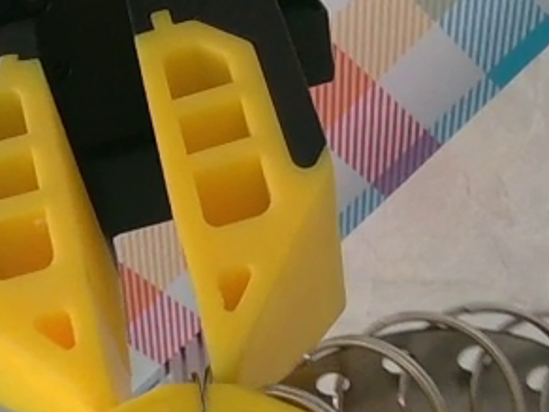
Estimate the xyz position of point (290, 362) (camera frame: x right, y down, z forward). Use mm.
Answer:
(2, 23, 113)

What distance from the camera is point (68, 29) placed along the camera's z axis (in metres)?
0.143

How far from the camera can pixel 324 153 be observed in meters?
0.116

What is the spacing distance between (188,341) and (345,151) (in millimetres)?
308

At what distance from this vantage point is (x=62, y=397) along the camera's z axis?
0.101 m

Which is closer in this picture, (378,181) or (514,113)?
(514,113)

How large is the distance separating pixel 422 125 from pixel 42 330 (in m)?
0.773

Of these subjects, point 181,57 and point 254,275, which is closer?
point 254,275

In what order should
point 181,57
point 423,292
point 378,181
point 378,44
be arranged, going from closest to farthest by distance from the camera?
point 181,57
point 423,292
point 378,44
point 378,181

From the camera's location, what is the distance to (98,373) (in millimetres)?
101

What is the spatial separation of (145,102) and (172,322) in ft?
2.556

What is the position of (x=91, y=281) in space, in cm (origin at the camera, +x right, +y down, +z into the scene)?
(-2.8, 1.2, 11.2)

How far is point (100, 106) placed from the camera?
0.512ft

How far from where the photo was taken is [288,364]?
11.2 centimetres

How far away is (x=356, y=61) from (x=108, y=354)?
0.717 meters

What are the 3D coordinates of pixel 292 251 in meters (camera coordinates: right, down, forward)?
(0.002, 0.006, 0.108)

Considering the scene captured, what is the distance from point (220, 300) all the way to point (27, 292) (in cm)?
2.8

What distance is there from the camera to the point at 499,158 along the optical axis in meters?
0.708

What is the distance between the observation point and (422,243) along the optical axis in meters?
0.718

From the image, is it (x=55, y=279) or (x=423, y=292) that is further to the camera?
(x=423, y=292)

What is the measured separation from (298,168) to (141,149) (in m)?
0.060

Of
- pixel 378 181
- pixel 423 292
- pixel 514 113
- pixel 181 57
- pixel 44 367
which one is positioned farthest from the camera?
pixel 378 181

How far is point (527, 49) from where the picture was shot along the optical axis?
0.826 metres
